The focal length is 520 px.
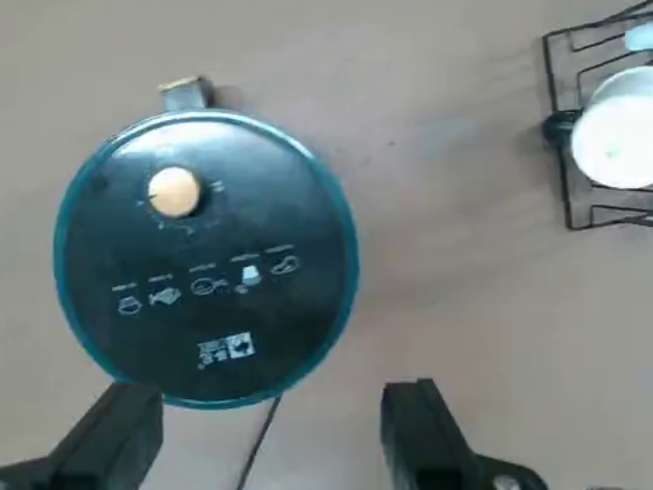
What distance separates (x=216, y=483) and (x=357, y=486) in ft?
0.587

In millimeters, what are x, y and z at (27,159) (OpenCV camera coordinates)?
(-352, -101, 589)

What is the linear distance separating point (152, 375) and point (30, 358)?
1.207 ft

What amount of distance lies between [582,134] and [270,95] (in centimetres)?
32.6

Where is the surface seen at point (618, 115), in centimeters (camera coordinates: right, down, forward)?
(26.2, -11.7, 46.6)

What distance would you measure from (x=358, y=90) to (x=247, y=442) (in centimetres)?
45.2

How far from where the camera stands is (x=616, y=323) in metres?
0.638

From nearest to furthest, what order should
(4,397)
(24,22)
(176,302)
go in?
(176,302)
(24,22)
(4,397)

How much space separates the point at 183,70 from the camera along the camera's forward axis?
1.893 ft

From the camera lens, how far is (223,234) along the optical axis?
0.346 meters

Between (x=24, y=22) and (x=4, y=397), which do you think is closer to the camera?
(x=24, y=22)

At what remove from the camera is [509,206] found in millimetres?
612

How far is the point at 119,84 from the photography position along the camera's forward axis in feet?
1.896

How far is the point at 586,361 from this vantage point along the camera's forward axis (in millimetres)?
645

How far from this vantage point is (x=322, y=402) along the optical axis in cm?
64.7

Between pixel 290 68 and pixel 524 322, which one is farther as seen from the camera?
pixel 524 322

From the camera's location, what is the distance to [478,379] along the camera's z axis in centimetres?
64.6

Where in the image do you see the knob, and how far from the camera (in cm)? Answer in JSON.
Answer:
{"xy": [172, 191], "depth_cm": 32.1}
